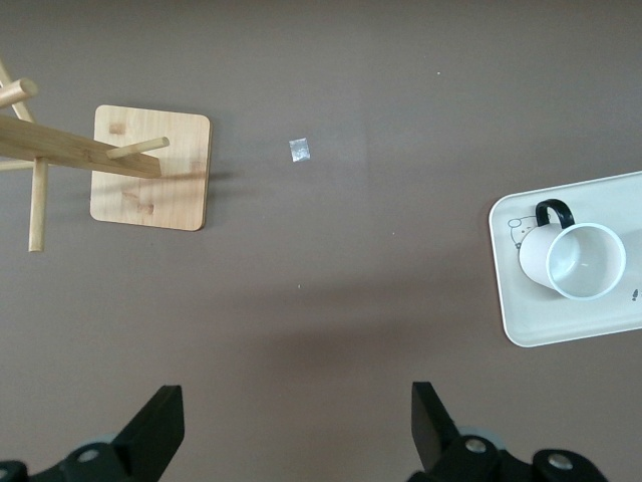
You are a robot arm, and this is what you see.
Query: Give me the depth of the spot at (x=541, y=424). In centimeters, please.
Result: 55.7
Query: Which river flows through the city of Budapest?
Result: The Danube
Query: Give me the depth of the small scrap at (x=299, y=151). In centimeters, please.
Result: 53.4
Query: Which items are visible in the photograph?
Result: A wooden stand with pegs, a mug, a white tray, a small shiny scrap and two black gripper parts are visible on or above a greyish-brown surface.
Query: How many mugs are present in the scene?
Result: There is one mug in the scene.
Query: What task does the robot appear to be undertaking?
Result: The robot appears to be moving a mug between a tray and a wooden rack.
Query: Tell me which of the spot at (x=51, y=155) and the spot at (x=302, y=115) is more distant from the lens.
Result: spot at (x=302, y=115)
Query: Depth to the spot at (x=249, y=133), please. In centimeters, please.
Result: 53.3
